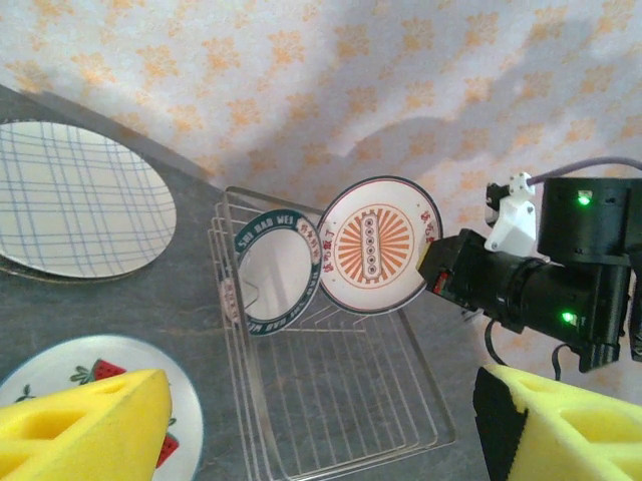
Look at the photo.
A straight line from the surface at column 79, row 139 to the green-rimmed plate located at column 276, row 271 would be 344 millimeters long.
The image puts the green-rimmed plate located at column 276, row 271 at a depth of 548 millimeters.
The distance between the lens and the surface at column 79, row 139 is 566 millimeters.
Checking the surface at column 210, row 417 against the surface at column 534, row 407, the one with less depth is the surface at column 534, row 407.
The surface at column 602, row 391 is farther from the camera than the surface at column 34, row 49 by 227 millimeters.
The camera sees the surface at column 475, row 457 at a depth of 731 millimeters.
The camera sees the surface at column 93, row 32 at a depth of 535 millimeters.
